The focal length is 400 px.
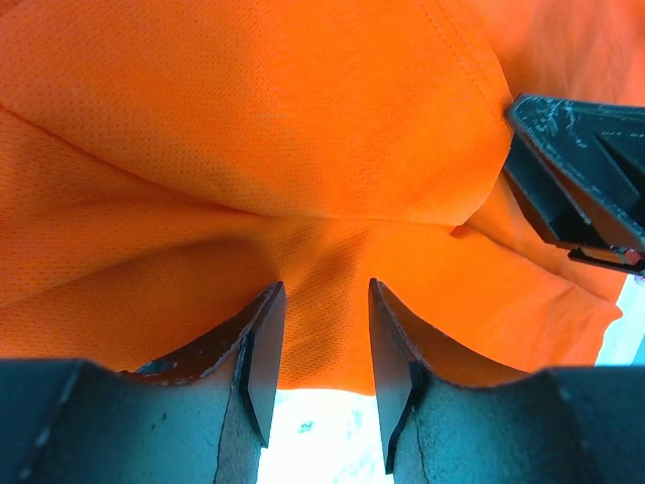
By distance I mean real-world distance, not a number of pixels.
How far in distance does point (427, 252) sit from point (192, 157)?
0.12m

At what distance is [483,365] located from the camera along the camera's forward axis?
75mm

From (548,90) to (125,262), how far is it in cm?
24.0

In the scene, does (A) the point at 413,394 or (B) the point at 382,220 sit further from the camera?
(B) the point at 382,220

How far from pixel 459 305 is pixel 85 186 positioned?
0.619ft

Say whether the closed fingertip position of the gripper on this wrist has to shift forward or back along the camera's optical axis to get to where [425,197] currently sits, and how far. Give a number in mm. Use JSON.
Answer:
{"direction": "forward", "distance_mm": 20}

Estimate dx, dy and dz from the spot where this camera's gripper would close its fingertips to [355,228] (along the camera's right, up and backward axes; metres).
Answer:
(0.013, 0.025, -0.010)

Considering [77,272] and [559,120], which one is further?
[559,120]

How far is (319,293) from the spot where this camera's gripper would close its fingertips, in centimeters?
1.0

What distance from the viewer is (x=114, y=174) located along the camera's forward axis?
0.11m

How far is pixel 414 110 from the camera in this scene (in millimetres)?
154

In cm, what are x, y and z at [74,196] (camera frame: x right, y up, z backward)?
(-6.7, 1.2, -10.3)

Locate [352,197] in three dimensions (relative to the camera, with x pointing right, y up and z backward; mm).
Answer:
(9, 18, -150)

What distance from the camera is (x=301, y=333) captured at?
15.8cm

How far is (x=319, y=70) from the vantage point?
5.14 inches

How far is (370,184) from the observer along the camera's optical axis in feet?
0.50

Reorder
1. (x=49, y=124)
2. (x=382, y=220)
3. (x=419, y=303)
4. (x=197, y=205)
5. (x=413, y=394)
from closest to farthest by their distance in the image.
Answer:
1. (x=413, y=394)
2. (x=49, y=124)
3. (x=197, y=205)
4. (x=382, y=220)
5. (x=419, y=303)

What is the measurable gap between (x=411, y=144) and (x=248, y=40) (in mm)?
74

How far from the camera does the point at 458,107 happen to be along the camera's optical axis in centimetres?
16.3

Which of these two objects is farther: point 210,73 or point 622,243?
point 622,243

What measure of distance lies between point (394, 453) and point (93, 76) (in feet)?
0.37

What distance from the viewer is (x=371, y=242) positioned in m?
0.17

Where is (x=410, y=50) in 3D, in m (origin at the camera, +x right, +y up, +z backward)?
(0.031, 0.071, -0.146)

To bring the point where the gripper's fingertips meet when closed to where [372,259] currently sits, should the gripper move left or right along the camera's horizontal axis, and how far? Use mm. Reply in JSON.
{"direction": "right", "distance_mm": 21}

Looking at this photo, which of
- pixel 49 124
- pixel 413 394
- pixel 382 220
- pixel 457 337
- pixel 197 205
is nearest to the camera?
pixel 413 394

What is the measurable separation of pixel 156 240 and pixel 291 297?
5.8 cm

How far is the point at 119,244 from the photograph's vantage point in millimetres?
108
